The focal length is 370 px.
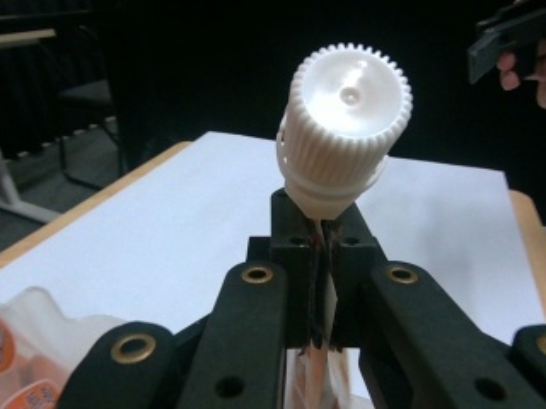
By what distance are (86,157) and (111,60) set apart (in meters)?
0.953

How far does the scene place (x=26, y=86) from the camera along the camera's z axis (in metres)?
2.060

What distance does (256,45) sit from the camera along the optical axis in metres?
1.294

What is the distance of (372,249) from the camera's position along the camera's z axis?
3.10 inches

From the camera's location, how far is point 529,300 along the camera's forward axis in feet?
1.095

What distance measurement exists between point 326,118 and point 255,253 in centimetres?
3.8

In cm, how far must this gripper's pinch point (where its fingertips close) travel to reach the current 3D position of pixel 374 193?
41.4

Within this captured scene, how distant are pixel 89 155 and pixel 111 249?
6.692 feet

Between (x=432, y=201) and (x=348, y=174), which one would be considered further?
(x=432, y=201)

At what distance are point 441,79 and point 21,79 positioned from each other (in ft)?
6.967

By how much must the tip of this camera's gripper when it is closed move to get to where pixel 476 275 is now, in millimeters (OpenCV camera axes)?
(192, 62, 250)

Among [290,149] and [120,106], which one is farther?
[120,106]

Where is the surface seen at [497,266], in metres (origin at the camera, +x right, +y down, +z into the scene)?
(0.229, 0.063, 0.375)

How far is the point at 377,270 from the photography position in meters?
0.075

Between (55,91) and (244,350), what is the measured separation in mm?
2631

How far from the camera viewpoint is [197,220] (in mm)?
450

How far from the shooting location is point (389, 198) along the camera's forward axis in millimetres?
495

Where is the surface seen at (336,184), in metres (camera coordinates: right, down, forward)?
(0.014, -0.004, 0.079)

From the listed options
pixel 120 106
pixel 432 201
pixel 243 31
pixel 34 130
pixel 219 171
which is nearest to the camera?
pixel 432 201

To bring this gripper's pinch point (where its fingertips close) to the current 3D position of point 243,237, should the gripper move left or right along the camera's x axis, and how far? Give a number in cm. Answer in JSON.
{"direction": "left", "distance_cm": 4.3}

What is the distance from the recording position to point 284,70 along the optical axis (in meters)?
1.296

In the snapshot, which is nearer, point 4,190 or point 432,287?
point 432,287

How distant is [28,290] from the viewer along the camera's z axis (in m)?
0.218

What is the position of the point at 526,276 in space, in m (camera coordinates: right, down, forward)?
(0.249, 0.071, 0.362)

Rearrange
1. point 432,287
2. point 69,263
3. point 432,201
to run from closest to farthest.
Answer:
1. point 432,287
2. point 69,263
3. point 432,201

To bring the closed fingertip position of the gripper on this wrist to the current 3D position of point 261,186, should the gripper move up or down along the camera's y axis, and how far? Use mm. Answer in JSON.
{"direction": "up", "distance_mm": 33}

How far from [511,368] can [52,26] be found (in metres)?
1.421
